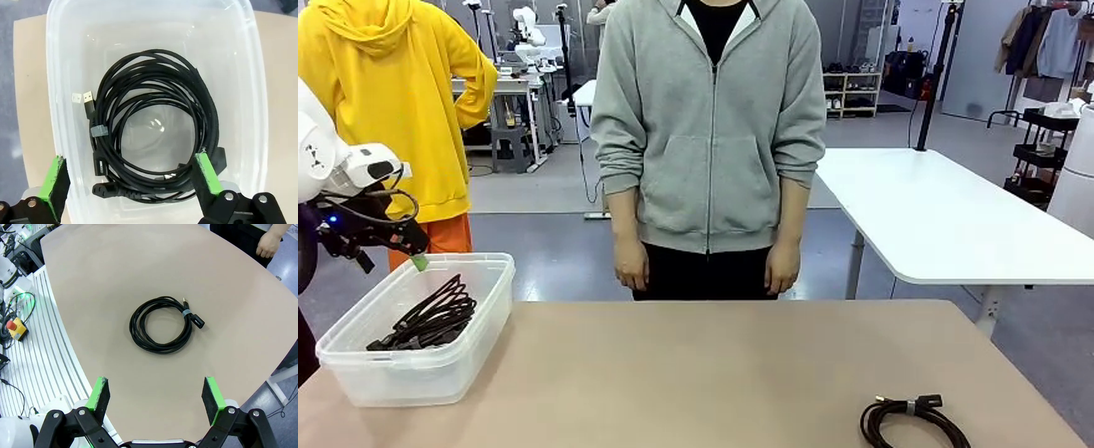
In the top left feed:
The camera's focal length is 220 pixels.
<question>Please report the distance between the lens and the spot at (82, 3). (in cm)</question>
<answer>The depth is 20.0 centimeters.</answer>
<question>Please report the distance between the lens and the spot at (41, 159). (in cm)</question>
<answer>The depth is 29.5 centimeters.</answer>
<question>Please report the distance between the lens and the spot at (290, 191). (in cm)</question>
<answer>The depth is 37.7 centimeters.</answer>
<question>Please report the distance between the lens and the spot at (130, 105). (in cm)</question>
<answer>The depth is 28.7 centimeters.</answer>
